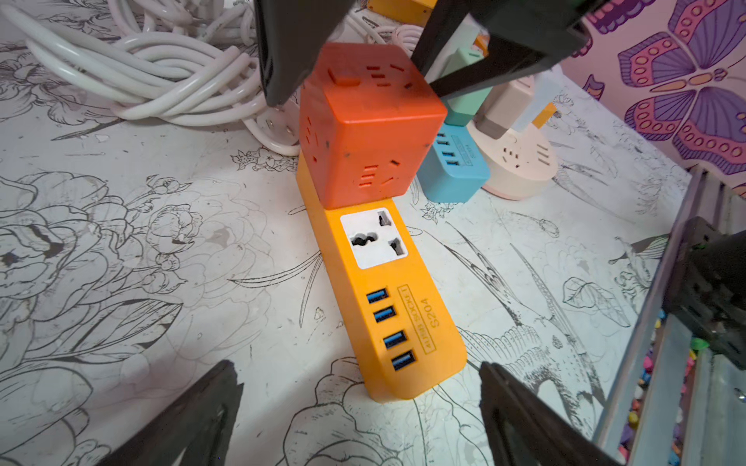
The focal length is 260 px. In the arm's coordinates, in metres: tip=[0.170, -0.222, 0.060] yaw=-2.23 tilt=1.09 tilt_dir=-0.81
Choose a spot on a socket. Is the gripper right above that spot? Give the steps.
Socket: at (405, 338)
Going straight down, the gripper lands at: (333, 389)
Offset right in the image ≈ 0.031 m
Offset up in the image ≈ 0.019 m
Image right, in the arm's axes = (cos(yaw), sin(yaw)) = (cos(-2.23), sin(-2.23)) = (-0.612, -0.790)
Image up, in the arm's axes = (-sin(yaw), cos(yaw)) = (0.790, -0.612)
Move = offset right × image right + offset up × image up = 0.031 × (-0.612, -0.790) + 0.019 × (0.790, -0.612) = (-0.004, -0.036) m
Goal = tip + move = (0.170, -0.222) + (-0.004, -0.036) = (0.166, -0.258) m
Distance to move = √((-0.004)² + (-0.036)²) = 0.036 m
Lined up (within 0.02 m)? 0.036 ≥ 0.02, so no
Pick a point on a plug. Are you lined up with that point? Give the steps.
Plug: at (454, 170)
Going straight down, the gripper lands at: (333, 389)
Offset right in the image ≈ 0.082 m
Offset up in the image ≈ 0.138 m
Image right, in the arm's axes = (cos(yaw), sin(yaw)) = (cos(-2.23), sin(-2.23)) = (-0.612, -0.790)
Image up, in the arm's axes = (-sin(yaw), cos(yaw)) = (0.790, -0.612)
Move = offset right × image right + offset up × image up = 0.082 × (-0.612, -0.790) + 0.138 × (0.790, -0.612) = (0.059, -0.149) m
Goal = tip + move = (0.170, -0.222) + (0.059, -0.149) = (0.229, -0.371) m
Distance to move = √(0.059² + (-0.149)²) = 0.160 m
Lined up (within 0.02 m)? 0.160 ≥ 0.02, so no
